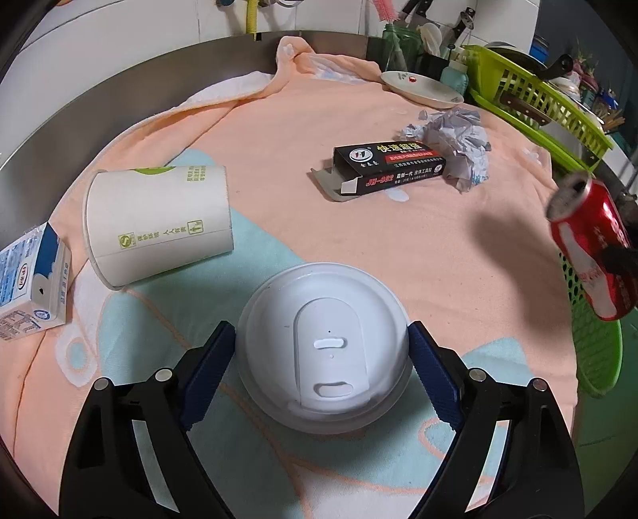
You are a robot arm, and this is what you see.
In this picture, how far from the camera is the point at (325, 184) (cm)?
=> I'd estimate 19.6cm.
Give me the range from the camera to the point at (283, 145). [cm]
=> It's 23.3cm away.
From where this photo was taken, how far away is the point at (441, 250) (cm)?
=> I'd estimate 16.5cm.
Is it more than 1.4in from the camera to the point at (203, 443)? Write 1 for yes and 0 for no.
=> 1
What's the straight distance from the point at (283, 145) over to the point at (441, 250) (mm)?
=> The distance is about 181mm.
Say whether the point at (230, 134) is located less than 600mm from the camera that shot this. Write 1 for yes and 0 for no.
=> 1
